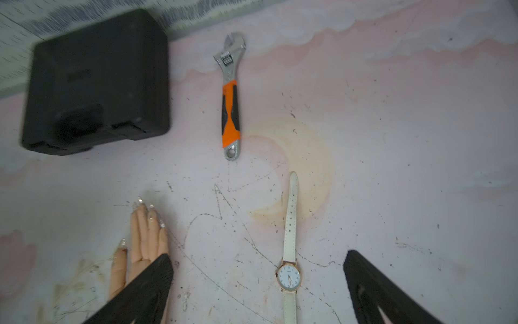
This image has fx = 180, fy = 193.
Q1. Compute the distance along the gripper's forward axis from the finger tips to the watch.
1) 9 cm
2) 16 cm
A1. 1) 9 cm

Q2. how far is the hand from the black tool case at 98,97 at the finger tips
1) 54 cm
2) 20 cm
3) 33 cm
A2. 3) 33 cm

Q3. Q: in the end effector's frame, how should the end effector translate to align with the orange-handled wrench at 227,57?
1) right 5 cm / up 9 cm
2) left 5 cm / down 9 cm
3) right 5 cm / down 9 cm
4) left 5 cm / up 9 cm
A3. 4) left 5 cm / up 9 cm

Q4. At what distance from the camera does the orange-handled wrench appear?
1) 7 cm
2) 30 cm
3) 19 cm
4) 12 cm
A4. 2) 30 cm

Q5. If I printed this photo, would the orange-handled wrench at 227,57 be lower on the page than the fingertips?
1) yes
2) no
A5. 2) no

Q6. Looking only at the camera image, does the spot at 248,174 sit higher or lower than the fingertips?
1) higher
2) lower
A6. 1) higher

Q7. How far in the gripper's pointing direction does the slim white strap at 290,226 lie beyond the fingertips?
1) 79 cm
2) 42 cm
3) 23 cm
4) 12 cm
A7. 4) 12 cm

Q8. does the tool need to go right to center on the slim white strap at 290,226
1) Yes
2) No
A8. 1) Yes

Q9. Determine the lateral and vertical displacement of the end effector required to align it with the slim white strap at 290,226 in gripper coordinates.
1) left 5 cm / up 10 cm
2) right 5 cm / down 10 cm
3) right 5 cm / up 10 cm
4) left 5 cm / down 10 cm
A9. 2) right 5 cm / down 10 cm

